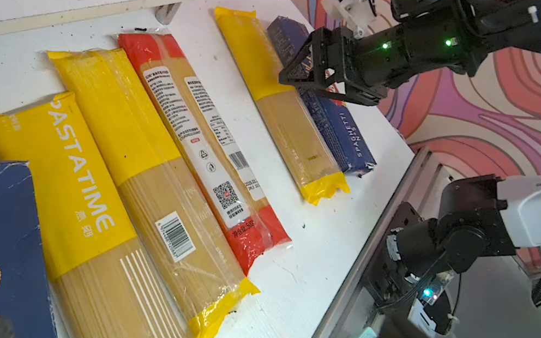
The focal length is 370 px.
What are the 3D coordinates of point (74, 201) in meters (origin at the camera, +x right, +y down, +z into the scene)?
(-0.163, 0.026, 0.281)

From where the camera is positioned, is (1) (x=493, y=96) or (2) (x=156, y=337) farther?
(1) (x=493, y=96)

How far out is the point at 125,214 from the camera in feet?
1.040

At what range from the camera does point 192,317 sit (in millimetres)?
321

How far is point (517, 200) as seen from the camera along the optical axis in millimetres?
459

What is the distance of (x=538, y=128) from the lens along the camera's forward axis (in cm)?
72.8

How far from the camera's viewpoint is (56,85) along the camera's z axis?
0.338 m

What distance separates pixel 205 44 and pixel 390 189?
0.377 m

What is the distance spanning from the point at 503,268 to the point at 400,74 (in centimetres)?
49.4

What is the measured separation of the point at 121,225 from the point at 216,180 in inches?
4.53

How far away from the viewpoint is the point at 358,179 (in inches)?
24.35

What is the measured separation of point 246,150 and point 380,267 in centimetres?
22.8

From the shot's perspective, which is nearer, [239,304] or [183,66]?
[239,304]

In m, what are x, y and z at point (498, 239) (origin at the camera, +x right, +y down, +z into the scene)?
(0.243, 0.069, 0.479)

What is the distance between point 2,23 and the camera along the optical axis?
26.2cm

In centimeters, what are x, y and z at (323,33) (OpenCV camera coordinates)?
(6.0, -15.3, 44.9)

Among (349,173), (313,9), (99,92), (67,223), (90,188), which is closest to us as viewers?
(67,223)

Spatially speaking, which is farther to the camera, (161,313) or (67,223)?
(161,313)

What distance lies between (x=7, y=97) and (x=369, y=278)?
1.529 feet

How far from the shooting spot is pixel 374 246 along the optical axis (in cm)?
56.2

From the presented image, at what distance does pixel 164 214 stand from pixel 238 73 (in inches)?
10.86

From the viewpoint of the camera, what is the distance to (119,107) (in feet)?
1.147

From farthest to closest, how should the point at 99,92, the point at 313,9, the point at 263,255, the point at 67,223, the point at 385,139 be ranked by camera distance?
the point at 313,9, the point at 385,139, the point at 263,255, the point at 99,92, the point at 67,223
